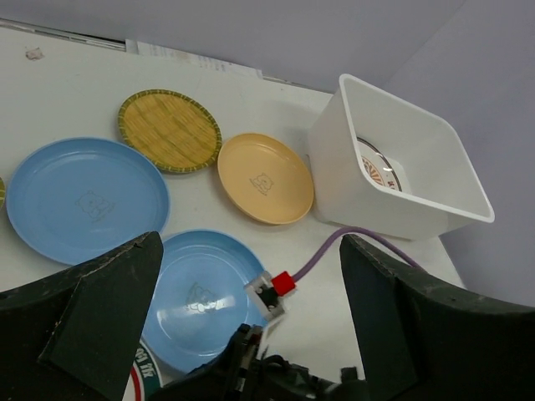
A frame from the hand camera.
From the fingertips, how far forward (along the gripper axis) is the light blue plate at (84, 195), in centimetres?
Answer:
21.4 cm
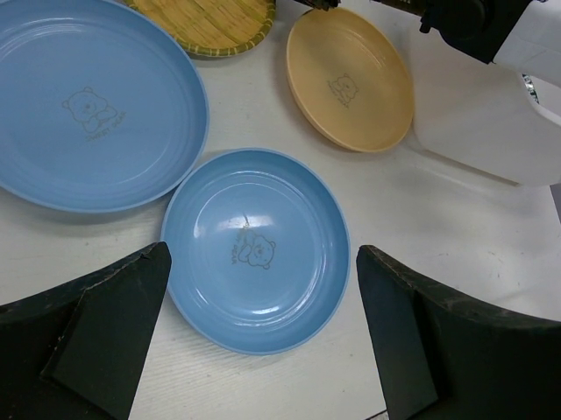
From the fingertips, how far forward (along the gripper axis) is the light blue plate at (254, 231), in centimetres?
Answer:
12.8 cm
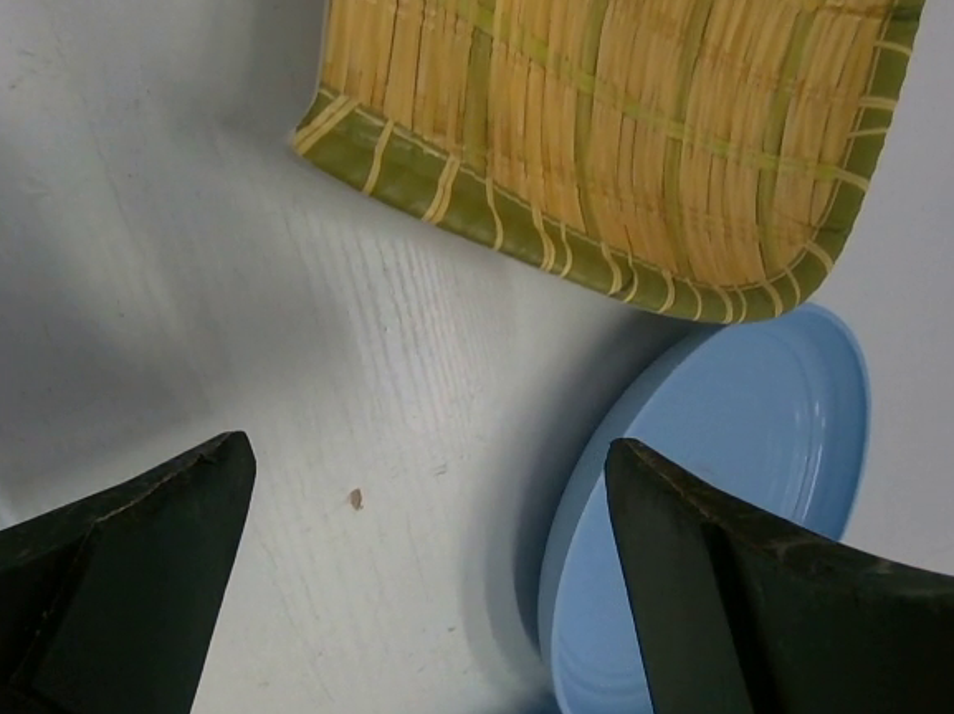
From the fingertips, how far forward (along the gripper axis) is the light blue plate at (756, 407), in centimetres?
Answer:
9.1 cm
